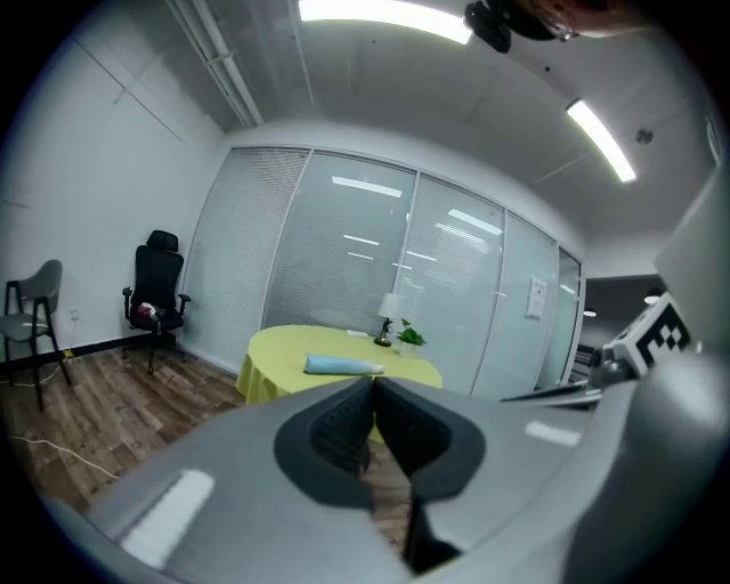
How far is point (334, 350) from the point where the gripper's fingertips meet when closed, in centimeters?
82.2

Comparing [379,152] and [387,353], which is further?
[379,152]

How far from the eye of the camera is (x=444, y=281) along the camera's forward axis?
1.50 m

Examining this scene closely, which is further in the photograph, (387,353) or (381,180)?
(381,180)

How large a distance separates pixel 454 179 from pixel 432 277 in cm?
112.7

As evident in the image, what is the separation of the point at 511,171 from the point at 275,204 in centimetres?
287.2

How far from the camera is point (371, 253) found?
1.48 meters

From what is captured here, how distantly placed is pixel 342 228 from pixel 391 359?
45.14 inches

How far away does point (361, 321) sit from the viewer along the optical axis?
1.46 meters

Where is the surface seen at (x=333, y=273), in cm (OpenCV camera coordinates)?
(-29.9, -15.4, 145.5)

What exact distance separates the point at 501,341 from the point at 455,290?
2.678 ft

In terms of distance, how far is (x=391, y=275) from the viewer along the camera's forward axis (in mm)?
1486

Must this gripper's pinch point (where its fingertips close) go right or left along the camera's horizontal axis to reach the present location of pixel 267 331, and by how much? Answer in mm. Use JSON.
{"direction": "left", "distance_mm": 576}

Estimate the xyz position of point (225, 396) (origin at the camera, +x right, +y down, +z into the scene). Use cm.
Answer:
(-115.2, 85.1, 101.5)

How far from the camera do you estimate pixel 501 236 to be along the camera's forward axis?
1.56 meters

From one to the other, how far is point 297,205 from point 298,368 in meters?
1.45

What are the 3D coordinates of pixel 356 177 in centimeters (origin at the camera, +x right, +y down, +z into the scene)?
(-11.6, -110.3, 148.6)

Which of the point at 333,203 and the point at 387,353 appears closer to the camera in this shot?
the point at 387,353

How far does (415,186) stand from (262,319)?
6.294ft

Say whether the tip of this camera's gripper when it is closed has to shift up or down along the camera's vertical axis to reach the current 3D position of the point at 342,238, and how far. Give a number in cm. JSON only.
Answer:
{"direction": "up", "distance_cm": 51.2}

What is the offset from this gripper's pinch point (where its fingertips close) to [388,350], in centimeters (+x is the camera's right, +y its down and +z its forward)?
(12.4, 34.2, 98.5)

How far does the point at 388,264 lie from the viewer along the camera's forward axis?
148.6 centimetres

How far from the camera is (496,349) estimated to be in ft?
5.01

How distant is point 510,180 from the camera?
5.213ft

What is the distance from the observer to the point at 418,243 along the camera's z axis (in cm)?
150.0
